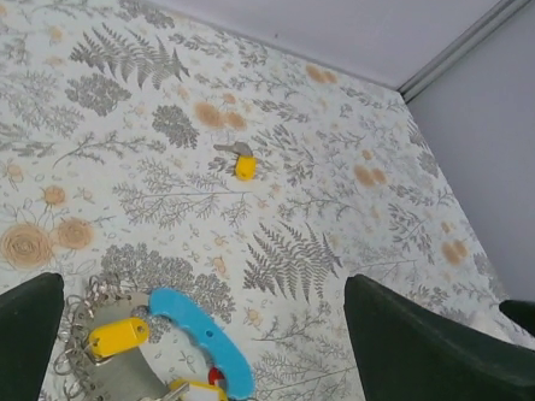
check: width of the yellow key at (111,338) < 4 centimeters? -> Yes.
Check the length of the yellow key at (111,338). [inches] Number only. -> 1.9
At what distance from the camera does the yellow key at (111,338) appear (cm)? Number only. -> 34.8
